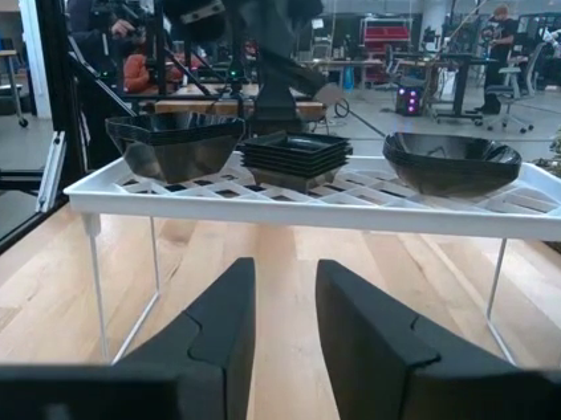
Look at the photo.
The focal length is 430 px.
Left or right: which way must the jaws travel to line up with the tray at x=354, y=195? right
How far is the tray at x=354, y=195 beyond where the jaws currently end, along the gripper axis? 19.2 centimeters
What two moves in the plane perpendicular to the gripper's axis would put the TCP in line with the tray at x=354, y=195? 6.3 centimeters right, then 3.7 centimeters down
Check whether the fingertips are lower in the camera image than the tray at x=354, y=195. yes
